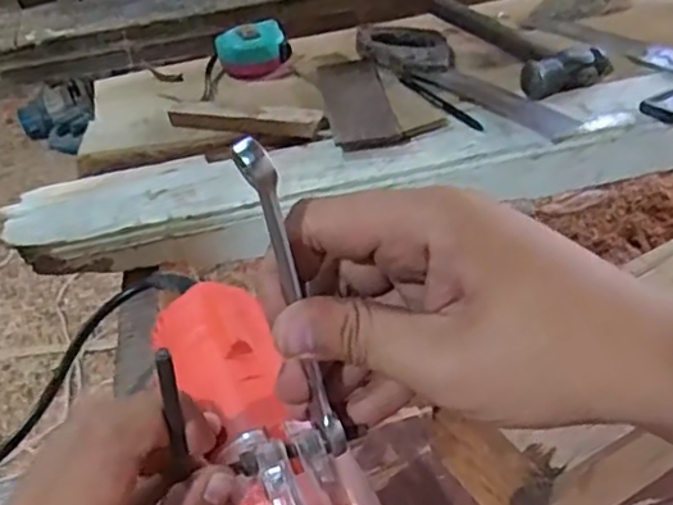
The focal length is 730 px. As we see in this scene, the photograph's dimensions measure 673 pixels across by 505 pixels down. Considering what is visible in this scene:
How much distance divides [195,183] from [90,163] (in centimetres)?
13.0

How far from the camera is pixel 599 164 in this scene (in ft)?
2.163

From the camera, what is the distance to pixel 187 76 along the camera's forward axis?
0.848 meters

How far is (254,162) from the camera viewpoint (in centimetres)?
22.3

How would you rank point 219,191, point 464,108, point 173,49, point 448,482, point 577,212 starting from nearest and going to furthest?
1. point 448,482
2. point 219,191
3. point 464,108
4. point 173,49
5. point 577,212

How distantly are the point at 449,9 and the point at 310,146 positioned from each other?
279mm

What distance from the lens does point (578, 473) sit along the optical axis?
28.2cm

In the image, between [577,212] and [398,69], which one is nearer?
[398,69]

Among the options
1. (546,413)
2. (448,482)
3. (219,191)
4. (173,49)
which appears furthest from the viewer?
(173,49)

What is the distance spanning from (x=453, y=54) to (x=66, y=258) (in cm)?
47.1

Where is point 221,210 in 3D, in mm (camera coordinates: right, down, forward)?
(-94, -34, 593)

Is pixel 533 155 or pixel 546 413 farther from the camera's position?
pixel 533 155

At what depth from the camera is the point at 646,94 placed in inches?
27.55

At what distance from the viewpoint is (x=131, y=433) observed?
221 mm

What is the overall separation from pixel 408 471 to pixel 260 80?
0.562 metres

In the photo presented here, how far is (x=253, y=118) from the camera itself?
2.288ft

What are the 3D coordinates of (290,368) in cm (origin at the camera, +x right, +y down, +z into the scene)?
(-1.7, 4.3, 27.0)

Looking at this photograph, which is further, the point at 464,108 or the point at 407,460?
the point at 464,108

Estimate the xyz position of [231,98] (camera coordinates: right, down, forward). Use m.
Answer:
(-0.110, -0.161, 0.763)

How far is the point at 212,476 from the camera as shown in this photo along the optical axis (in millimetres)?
253

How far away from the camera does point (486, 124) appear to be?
26.25 inches

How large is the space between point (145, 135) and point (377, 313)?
0.536 m

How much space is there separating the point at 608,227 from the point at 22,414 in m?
0.978
